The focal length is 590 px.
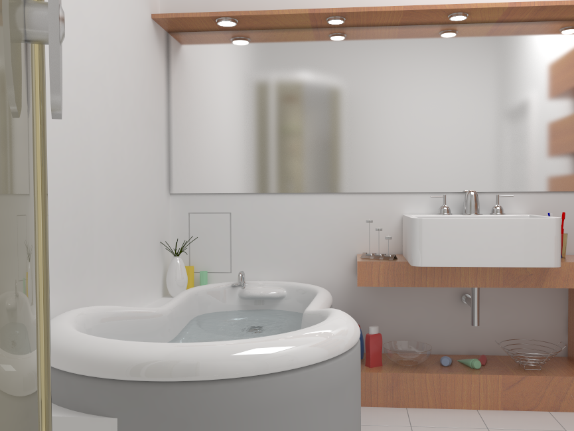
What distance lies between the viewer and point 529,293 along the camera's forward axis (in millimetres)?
3088

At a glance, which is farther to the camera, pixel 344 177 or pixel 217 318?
pixel 344 177

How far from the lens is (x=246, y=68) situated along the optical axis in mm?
3214

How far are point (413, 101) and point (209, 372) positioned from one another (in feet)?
7.04

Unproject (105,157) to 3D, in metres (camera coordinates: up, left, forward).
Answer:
(0.24, 0.75, 2.44)

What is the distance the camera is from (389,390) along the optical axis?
2832mm

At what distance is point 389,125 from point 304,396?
6.37 ft

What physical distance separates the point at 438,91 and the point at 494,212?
27.4 inches

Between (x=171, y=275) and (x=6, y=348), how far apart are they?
290 centimetres

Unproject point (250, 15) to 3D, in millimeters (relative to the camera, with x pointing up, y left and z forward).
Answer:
(998, 182, 2947)

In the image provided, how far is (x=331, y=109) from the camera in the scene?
3.17 meters

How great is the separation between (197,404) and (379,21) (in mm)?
2290

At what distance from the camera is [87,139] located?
2281 mm

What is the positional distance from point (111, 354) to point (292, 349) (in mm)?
448

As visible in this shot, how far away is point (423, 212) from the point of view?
10.3ft

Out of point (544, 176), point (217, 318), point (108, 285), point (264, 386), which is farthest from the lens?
point (544, 176)

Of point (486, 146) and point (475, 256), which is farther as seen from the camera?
point (486, 146)

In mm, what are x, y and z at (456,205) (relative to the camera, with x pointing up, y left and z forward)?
(53, -907, 3116)

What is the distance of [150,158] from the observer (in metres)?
2.98

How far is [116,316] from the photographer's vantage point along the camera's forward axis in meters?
2.14

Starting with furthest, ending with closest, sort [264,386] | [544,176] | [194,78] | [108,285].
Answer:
1. [194,78]
2. [544,176]
3. [108,285]
4. [264,386]

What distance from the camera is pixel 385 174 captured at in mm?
3147
